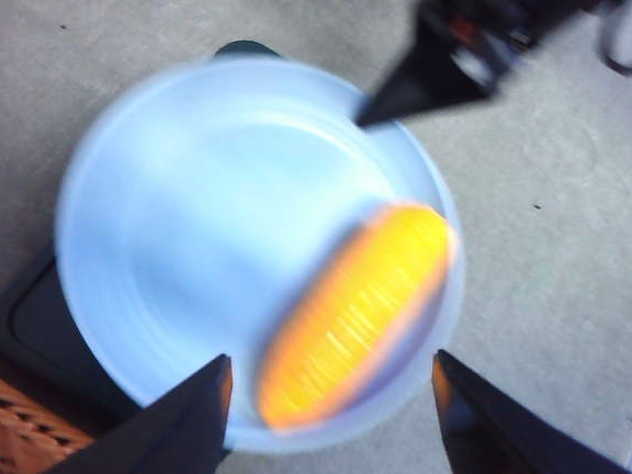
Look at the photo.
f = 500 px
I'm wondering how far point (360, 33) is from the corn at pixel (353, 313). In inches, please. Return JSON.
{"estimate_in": 10.1}

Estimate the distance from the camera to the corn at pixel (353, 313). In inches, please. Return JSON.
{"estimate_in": 10.2}

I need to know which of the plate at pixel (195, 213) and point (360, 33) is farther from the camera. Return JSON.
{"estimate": "point (360, 33)"}

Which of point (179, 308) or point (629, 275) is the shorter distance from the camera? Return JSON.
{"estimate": "point (179, 308)"}

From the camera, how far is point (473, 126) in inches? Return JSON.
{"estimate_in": 15.6}

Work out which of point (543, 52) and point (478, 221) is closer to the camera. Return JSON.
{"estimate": "point (478, 221)"}

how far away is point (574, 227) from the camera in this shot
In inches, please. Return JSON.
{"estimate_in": 14.9}

